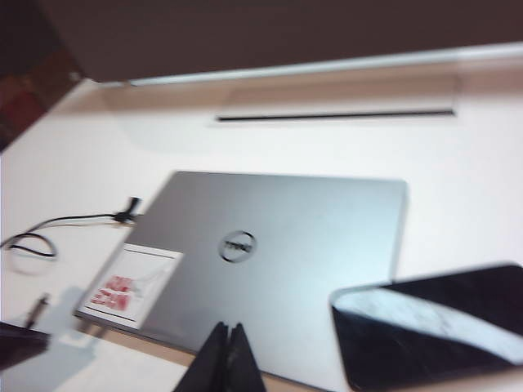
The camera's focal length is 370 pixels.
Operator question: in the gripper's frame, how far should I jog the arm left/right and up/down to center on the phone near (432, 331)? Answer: 5 inches right; 6 inches down
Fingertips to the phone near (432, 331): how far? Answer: around 10 inches
